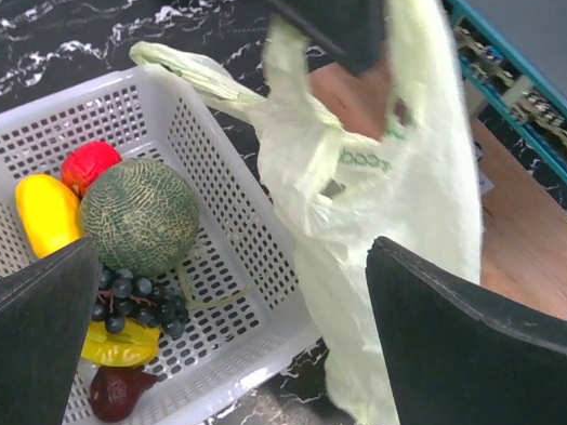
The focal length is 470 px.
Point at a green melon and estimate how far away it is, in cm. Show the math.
Location: (140, 207)
Edges: (111, 167), (171, 268)
Apparent size = sqrt((171 - 111)**2 + (268 - 167)**2) = 117 px
Physical size ~ 11.4 cm
Distance from the camera = focal length * physical size / apparent size = 470 * 11.4 / 117 = 45.8 cm
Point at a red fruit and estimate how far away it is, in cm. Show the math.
Location: (120, 383)
Edges: (93, 380), (136, 401)
Apparent size = sqrt((136 - 93)**2 + (401 - 380)**2) = 48 px
Physical size ~ 4.5 cm
Distance from the camera = focal length * physical size / apparent size = 470 * 4.5 / 48 = 44.1 cm
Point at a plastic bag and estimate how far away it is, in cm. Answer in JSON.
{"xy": [369, 201], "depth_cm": 21.1}
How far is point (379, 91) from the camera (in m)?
0.665
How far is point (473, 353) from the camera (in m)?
0.082
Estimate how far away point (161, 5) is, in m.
0.719
